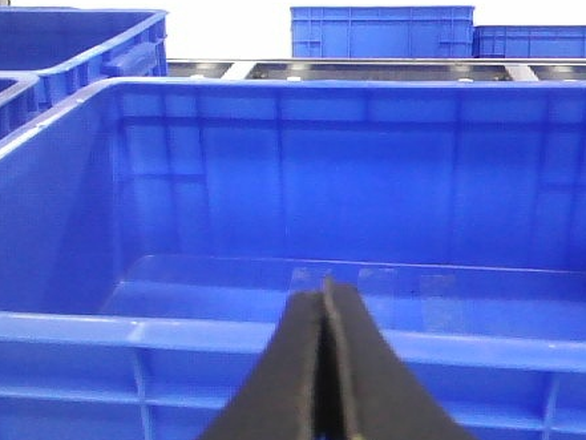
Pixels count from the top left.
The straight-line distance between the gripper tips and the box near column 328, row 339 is 23 mm.
